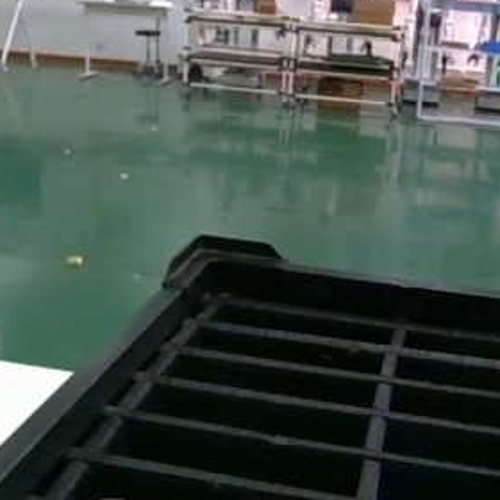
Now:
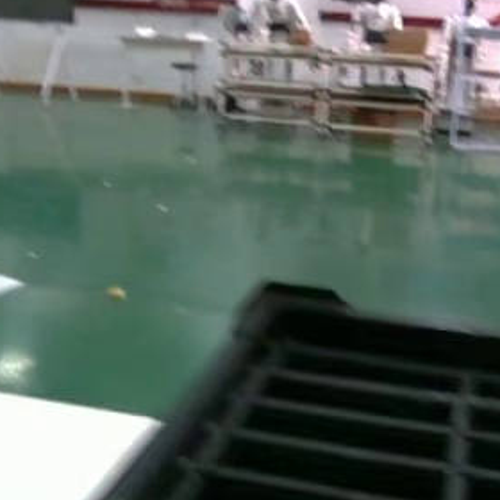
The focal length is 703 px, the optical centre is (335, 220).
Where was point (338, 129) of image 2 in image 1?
[304, 99]
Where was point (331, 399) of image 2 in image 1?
[262, 349]
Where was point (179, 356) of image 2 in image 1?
hidden
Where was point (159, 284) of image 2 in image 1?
[120, 253]
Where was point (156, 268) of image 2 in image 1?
[117, 237]
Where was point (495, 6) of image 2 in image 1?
out of view
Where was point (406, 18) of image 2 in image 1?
out of view
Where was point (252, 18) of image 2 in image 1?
out of view
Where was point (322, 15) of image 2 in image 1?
out of view
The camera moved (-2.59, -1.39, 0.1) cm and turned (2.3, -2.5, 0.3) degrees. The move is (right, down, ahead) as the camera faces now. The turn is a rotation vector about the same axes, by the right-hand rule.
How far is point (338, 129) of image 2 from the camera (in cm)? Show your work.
Match in image 1: (304, 99)
Lens distortion: small
With the camera's turn undone = (304, 99) rotated by (-2.3, 2.5, -0.3) degrees = (334, 128)
Disparity in x = 334 − 338 = -4 px, too small to triangulate
Depth ≈ 637.5 cm
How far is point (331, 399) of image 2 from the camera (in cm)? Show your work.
Match in image 1: (262, 349)
Lens distortion: small
With the camera's turn undone = (262, 349) rotated by (-2.3, 2.5, -0.3) degrees = (293, 378)
Disparity in x = 293 − 331 = -38 px
Pixels from centre = 293 − 335 = -42 px
Depth = (focal length × move right − pixels from centre × move ahead) / disparity = (703 × (-2.59) − (-42) × 0.1) / (-38) = (-1820.77 − (-4.2)) / (-38) = -1816.57 / (-38) = 47.8 cm
